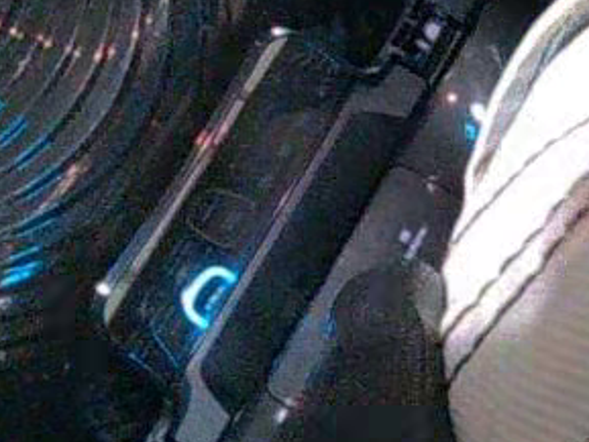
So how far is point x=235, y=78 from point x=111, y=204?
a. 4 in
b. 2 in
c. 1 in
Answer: a
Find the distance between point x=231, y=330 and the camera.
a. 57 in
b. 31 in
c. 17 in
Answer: c
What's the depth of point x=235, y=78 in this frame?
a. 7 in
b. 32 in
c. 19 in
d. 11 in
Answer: c
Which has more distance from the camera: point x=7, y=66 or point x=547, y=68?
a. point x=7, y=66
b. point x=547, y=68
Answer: a
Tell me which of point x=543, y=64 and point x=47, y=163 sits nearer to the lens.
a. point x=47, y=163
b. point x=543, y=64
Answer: b
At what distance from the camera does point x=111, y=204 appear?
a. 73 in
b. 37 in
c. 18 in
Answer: c
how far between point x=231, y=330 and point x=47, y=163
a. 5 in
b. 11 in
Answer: a
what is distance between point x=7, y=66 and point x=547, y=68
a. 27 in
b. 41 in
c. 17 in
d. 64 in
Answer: c
